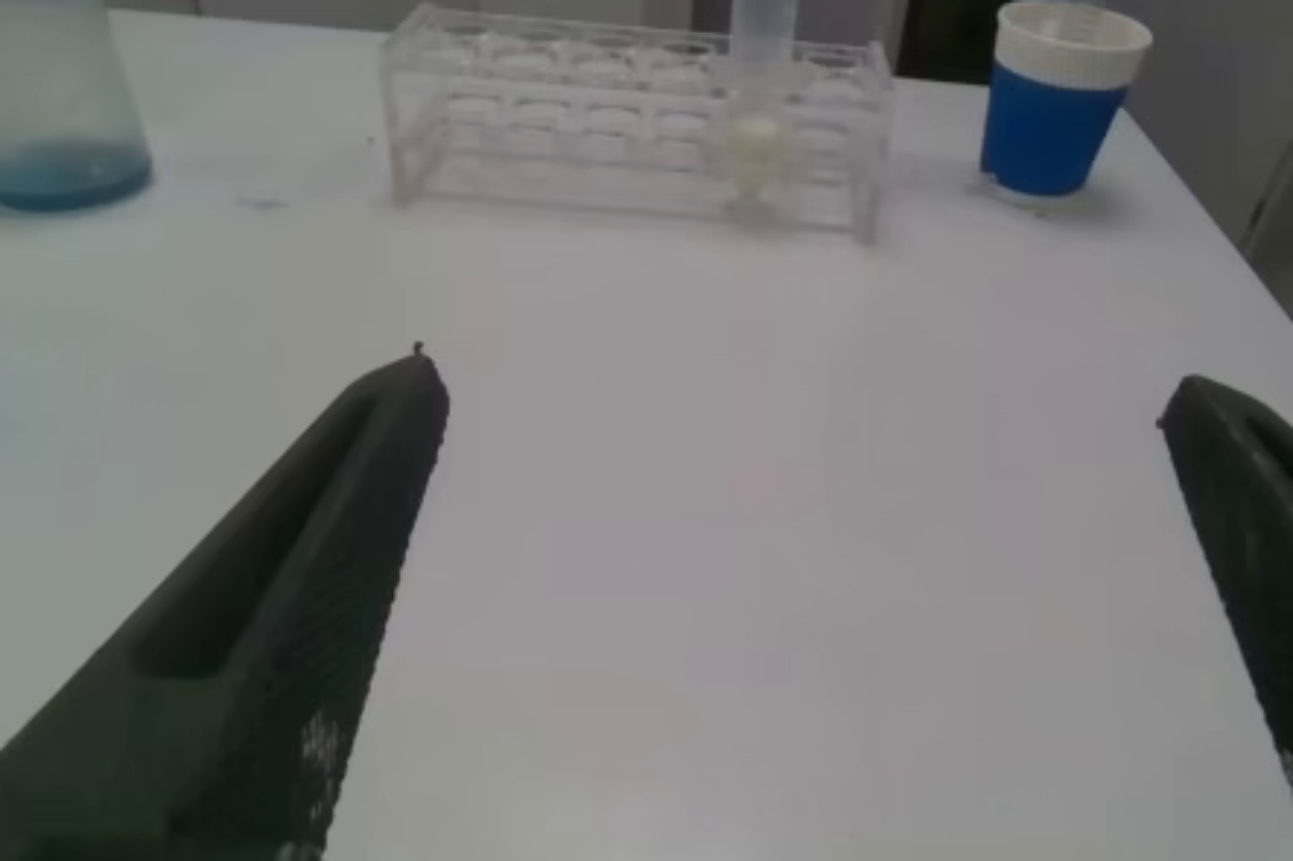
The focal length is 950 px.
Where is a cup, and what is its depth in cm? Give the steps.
Location: (1072, 48)
Edge pixels: (1053, 197), (1078, 4)
Apparent span = √((1078 − 1053)² + (197 − 4)²) = 195 px
Actual span ≈ 9.8 cm
Depth = focal length × actual span ÷ apparent span = 950 × 9.8 ÷ 195 = 47.7 cm
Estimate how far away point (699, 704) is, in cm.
26.3
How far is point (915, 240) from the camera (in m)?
0.477
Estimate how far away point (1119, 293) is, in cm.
45.5
